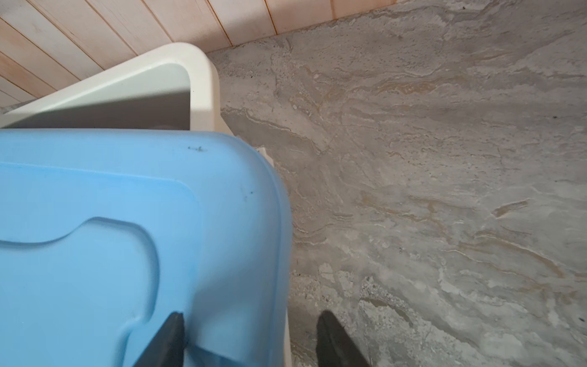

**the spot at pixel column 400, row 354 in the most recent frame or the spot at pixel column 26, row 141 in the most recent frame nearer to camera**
the spot at pixel column 26, row 141 in the most recent frame

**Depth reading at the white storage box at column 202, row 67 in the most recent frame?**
13.9cm

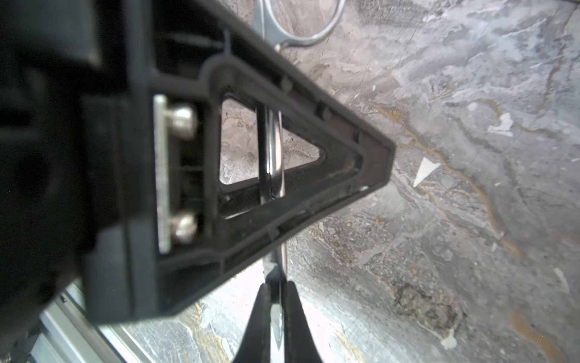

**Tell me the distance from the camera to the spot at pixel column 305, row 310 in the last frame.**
13.8cm

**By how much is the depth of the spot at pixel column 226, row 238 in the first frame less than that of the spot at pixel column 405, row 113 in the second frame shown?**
4.1cm

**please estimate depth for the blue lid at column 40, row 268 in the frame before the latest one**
11.8cm

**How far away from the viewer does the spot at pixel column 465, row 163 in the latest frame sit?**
12.4cm

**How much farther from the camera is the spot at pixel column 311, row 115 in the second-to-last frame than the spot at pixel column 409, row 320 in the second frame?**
19.0cm

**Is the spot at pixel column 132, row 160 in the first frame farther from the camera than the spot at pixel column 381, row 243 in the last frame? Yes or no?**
no

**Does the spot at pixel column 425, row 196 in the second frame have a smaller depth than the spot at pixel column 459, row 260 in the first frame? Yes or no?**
yes

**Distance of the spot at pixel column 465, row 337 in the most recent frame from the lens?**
11.6cm

